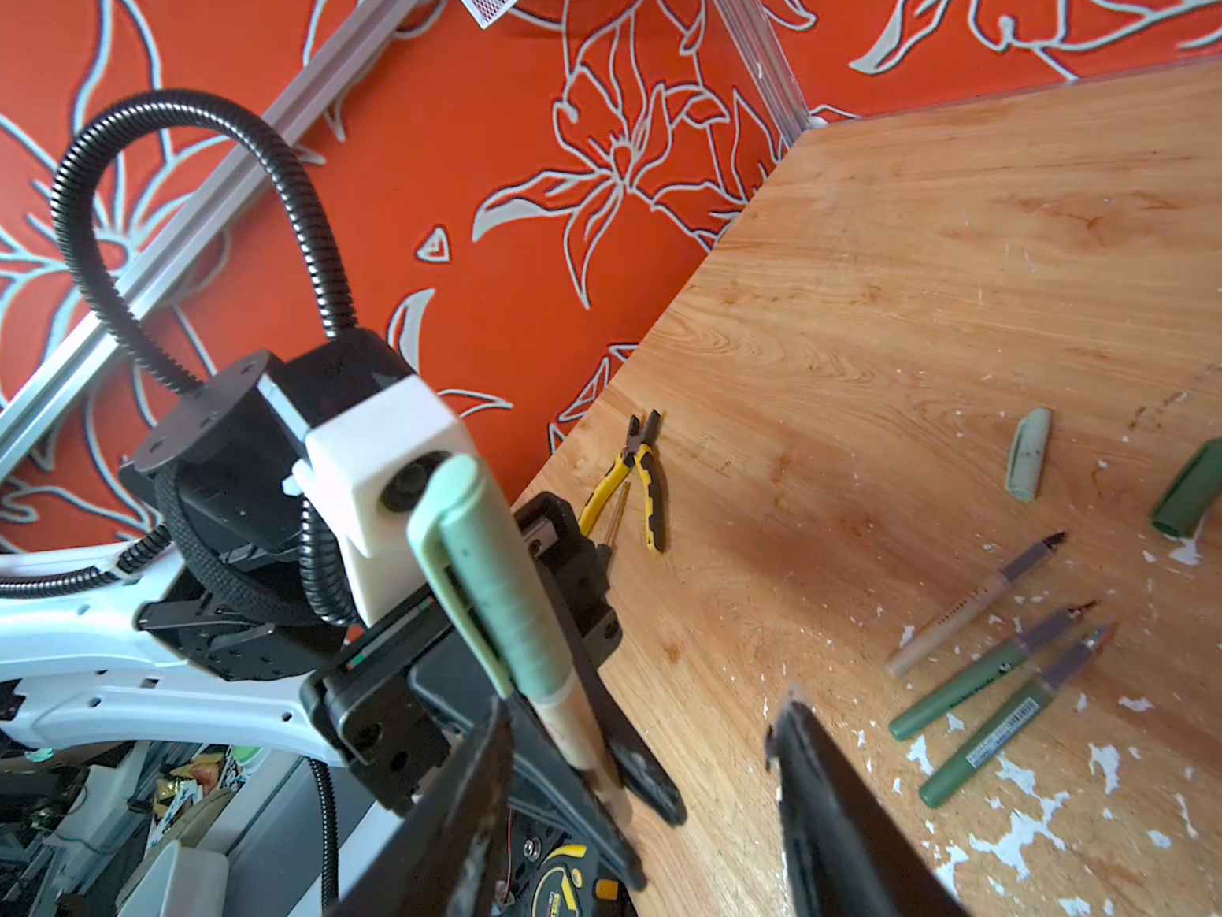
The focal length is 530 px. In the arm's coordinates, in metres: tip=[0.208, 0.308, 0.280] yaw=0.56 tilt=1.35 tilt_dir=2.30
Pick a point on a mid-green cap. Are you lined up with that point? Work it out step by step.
Mid-green cap: at (1205, 475)
Spot straight below the gripper: (1002, 910)
Gap right in the image ≈ 0.168 m
Gap up in the image ≈ 0.144 m
Image right, in the arm's axes = (cos(yaw), sin(yaw)) = (cos(0.56), sin(0.56)) = (0.847, 0.531)
Image up, in the arm's axes = (-sin(yaw), cos(yaw)) = (-0.531, 0.847)
Move = gap right × image right + gap up × image up = 0.168 × (0.847, 0.531) + 0.144 × (-0.531, 0.847) = (0.066, 0.211) m
Goal = tip + move = (0.208, 0.308) + (0.066, 0.211) = (0.274, 0.519) m
Length of the move = √(0.066² + 0.211²) = 0.221 m
Lined up (within 0.02 m)? 0.221 ≥ 0.02, so no
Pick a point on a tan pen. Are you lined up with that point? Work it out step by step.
Tan pen: at (932, 636)
Spot straight below the gripper: (1002, 910)
Gap right in the image ≈ 0.018 m (measured parallel to the ground, though from here the point appears left of the landing spot)
Gap up in the image ≈ 0.111 m
Image right, in the arm's axes = (cos(yaw), sin(yaw)) = (cos(0.56), sin(0.56)) = (0.847, 0.531)
Image up, in the arm's axes = (-sin(yaw), cos(yaw)) = (-0.531, 0.847)
Move = gap right × image right + gap up × image up = 0.018 × (0.847, 0.531) + 0.111 × (-0.531, 0.847) = (-0.044, 0.104) m
Goal = tip + move = (0.208, 0.308) + (-0.044, 0.104) = (0.164, 0.412) m
Length of the move = √((-0.044)² + 0.104²) = 0.113 m
Lined up (within 0.02 m)? 0.113 ≥ 0.02, so no
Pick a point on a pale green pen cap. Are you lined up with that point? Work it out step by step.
Pale green pen cap: at (1027, 452)
Spot straight below the gripper: (1002, 910)
Gap right in the image ≈ 0.110 m
Gap up in the image ≈ 0.192 m
Image right, in the arm's axes = (cos(yaw), sin(yaw)) = (cos(0.56), sin(0.56)) = (0.847, 0.531)
Image up, in the arm's axes = (-sin(yaw), cos(yaw)) = (-0.531, 0.847)
Move = gap right × image right + gap up × image up = 0.110 × (0.847, 0.531) + 0.192 × (-0.531, 0.847) = (-0.009, 0.221) m
Goal = tip + move = (0.208, 0.308) + (-0.009, 0.221) = (0.199, 0.529) m
Length of the move = √((-0.009)² + 0.221²) = 0.221 m
Lined up (within 0.02 m)? 0.221 ≥ 0.02, so no
